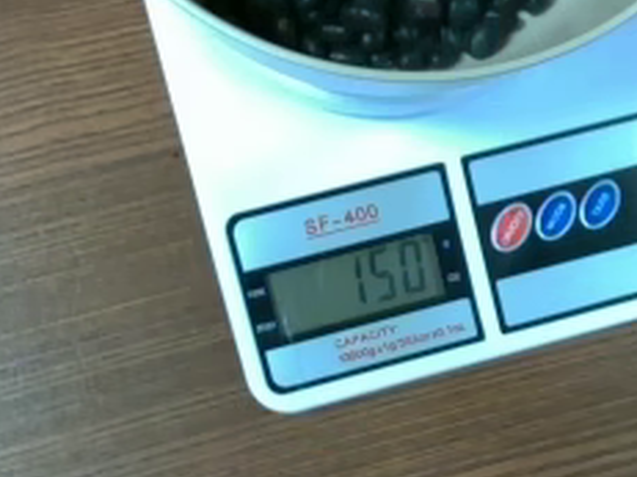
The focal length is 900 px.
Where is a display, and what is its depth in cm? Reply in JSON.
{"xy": [340, 290], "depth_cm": 27.1}
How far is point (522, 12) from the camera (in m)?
0.25
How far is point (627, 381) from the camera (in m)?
0.30
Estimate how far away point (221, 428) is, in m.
0.28
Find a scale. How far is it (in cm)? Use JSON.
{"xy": [437, 238], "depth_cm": 27.2}
